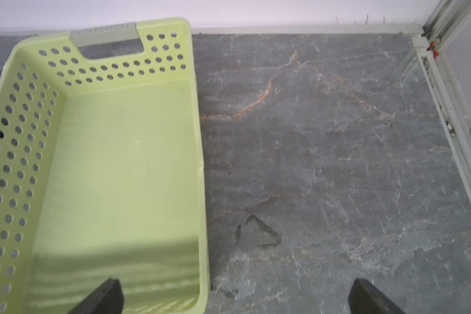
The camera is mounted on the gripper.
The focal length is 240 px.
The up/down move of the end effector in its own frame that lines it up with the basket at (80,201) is 83 mm down.
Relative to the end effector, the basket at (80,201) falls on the left.
